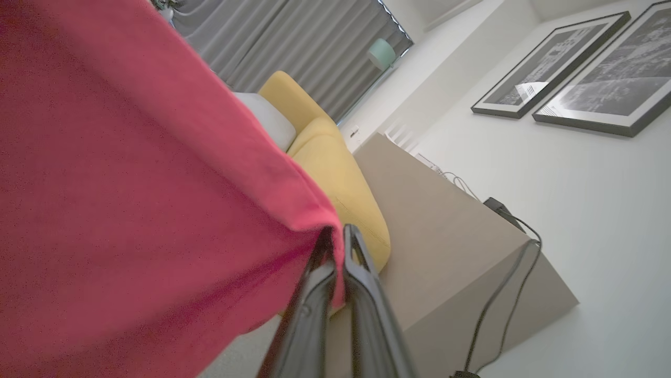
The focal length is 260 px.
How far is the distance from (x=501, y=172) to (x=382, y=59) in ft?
7.91

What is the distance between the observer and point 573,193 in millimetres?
751

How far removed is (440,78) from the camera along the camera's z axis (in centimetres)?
175.0

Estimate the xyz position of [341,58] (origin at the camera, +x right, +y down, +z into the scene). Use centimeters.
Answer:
(6.1, -194.7, 329.5)

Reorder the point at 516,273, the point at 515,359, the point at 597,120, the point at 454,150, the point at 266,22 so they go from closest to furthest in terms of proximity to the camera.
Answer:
the point at 516,273
the point at 515,359
the point at 597,120
the point at 454,150
the point at 266,22

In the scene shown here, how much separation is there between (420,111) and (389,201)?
3.663 ft

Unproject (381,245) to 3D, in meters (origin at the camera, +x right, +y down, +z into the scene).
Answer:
(0.116, 0.091, 0.666)

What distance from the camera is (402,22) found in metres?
3.20

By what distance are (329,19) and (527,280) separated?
3618 mm

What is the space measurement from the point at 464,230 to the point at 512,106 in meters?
0.99

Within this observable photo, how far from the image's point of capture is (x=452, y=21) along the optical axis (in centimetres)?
247.1

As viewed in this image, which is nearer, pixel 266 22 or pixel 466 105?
pixel 466 105

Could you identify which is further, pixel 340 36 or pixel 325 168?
pixel 340 36

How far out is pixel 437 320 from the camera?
54.2 cm

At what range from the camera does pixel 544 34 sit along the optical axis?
1.52 m

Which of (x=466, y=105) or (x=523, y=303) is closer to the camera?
(x=523, y=303)

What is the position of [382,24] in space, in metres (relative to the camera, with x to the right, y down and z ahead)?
(0.583, -2.320, 3.193)

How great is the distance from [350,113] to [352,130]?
3.190 ft

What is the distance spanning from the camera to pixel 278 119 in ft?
7.64

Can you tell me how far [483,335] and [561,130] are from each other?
0.86m

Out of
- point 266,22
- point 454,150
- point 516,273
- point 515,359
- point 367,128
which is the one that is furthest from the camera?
point 266,22

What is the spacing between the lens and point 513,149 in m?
1.07

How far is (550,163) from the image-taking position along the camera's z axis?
2.904 ft
